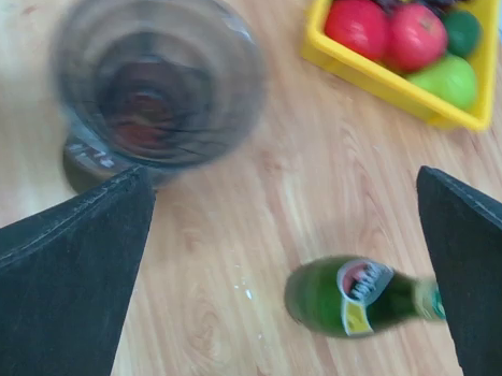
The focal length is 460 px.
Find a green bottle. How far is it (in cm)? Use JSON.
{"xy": [353, 298], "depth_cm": 33.9}
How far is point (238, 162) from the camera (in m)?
0.457
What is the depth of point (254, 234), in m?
0.442
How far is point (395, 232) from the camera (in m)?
0.511
